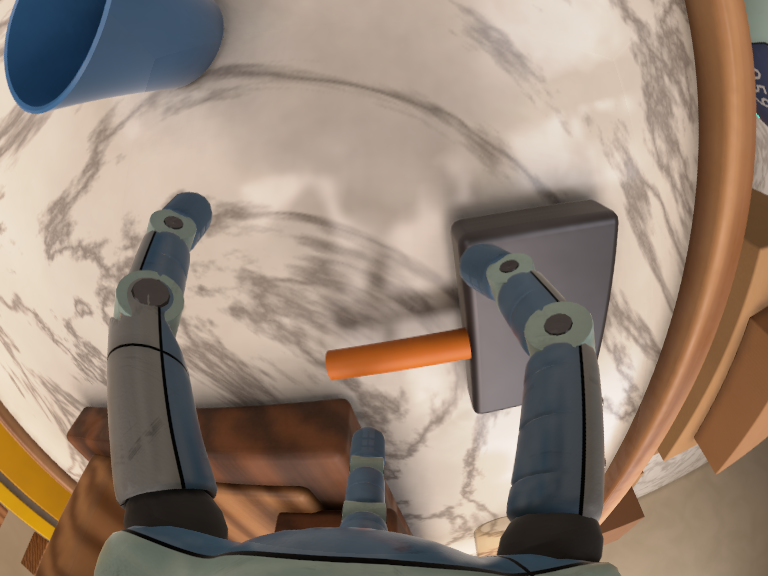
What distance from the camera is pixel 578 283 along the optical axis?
15.9cm

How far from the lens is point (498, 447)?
0.28m

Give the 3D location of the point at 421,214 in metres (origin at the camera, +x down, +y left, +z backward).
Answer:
(-0.038, -0.020, -0.174)

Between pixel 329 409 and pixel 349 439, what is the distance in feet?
0.09

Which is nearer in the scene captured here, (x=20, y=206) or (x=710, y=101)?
(x=710, y=101)

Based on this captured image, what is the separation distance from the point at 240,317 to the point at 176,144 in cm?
11.5

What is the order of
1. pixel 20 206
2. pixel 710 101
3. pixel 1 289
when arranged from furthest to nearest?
pixel 1 289, pixel 20 206, pixel 710 101

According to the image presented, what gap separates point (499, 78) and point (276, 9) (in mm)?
114

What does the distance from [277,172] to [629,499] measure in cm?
215.8

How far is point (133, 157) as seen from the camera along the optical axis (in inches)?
5.99

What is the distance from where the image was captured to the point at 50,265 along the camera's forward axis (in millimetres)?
186

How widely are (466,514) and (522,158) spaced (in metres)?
0.42

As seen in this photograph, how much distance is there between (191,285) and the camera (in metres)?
0.20

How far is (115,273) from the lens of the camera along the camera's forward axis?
0.625 ft

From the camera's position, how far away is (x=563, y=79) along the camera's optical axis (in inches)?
5.28

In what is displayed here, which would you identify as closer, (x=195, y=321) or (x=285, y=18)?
(x=285, y=18)

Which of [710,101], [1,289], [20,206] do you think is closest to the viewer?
[710,101]

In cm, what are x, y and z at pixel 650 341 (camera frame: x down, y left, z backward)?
(4.5, -22.3, -22.0)

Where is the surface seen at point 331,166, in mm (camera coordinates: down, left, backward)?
(-61, 26, -161)

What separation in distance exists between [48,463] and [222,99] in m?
0.83

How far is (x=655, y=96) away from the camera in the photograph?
0.429 ft

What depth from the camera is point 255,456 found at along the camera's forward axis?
202 millimetres

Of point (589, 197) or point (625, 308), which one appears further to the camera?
point (625, 308)
